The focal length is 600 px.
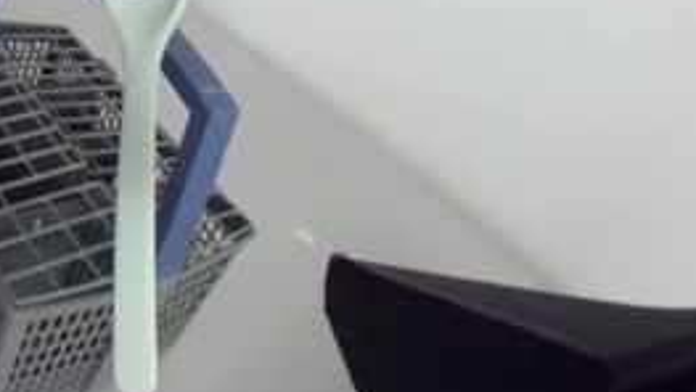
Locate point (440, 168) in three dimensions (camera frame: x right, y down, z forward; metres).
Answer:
(0.122, -0.033, 0.780)

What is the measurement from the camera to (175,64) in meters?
0.222

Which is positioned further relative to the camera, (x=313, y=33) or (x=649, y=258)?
(x=313, y=33)

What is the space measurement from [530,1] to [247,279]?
1.521 ft

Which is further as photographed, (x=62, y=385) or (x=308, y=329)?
(x=308, y=329)

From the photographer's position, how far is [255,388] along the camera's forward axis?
15.51 inches

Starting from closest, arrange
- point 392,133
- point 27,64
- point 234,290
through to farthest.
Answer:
1. point 27,64
2. point 234,290
3. point 392,133

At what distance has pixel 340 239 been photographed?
58.5 centimetres

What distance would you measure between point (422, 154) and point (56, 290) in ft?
2.008

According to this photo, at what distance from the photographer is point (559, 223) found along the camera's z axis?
735 millimetres

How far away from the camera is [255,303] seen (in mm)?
457

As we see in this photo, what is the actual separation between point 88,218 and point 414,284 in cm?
20.7

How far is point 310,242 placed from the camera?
1.820ft

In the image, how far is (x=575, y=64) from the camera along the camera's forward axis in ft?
2.211

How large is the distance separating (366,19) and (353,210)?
0.269 meters

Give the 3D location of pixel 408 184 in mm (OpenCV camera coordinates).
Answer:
(77, -14, 758)

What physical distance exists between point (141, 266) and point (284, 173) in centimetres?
47.1

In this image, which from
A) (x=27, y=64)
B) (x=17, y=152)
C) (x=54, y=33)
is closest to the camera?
(x=17, y=152)

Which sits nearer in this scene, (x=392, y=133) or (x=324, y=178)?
(x=324, y=178)

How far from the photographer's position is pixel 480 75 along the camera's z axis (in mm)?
725

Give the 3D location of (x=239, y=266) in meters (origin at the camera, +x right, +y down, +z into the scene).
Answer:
(-0.086, 0.057, 0.478)

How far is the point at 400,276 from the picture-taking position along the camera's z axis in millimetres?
90

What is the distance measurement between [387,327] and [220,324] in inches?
13.87
